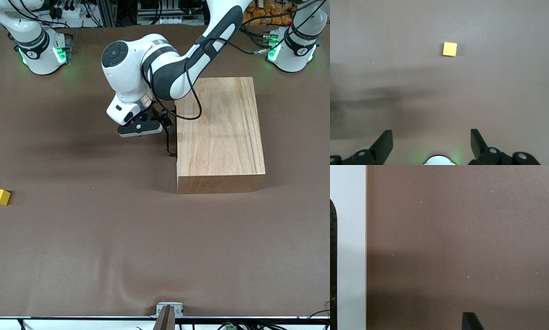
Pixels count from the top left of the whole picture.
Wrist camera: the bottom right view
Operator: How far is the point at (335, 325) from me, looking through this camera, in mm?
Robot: approx. 168 mm
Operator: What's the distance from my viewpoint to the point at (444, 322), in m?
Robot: approx. 0.312 m
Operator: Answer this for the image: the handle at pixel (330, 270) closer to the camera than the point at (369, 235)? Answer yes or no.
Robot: yes
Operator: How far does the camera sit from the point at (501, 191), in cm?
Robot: approx. 29.0 cm
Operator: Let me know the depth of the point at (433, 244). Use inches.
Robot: approx. 11.9 in
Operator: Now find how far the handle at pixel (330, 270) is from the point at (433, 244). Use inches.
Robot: approx. 6.3 in
